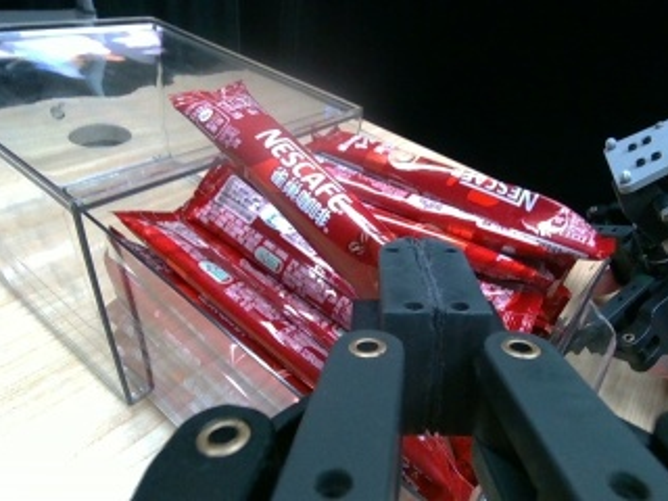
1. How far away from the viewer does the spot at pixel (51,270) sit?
Approximately 19.3 centimetres.
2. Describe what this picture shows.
A dark robot gripper reaches toward a clear plastic box full of red Nescafe sachets on a light wooden surface, with a dark background behind.
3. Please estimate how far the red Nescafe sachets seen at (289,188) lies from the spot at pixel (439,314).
Approximately 6.3 centimetres.
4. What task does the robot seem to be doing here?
Picking up a coffee sachet
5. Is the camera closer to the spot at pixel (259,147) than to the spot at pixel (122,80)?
Yes.
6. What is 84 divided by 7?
12
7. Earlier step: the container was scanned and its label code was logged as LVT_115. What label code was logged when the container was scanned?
The logged label code was LVT_115.
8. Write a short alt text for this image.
A black gripper at an open clear container of red Nescafe sticks.
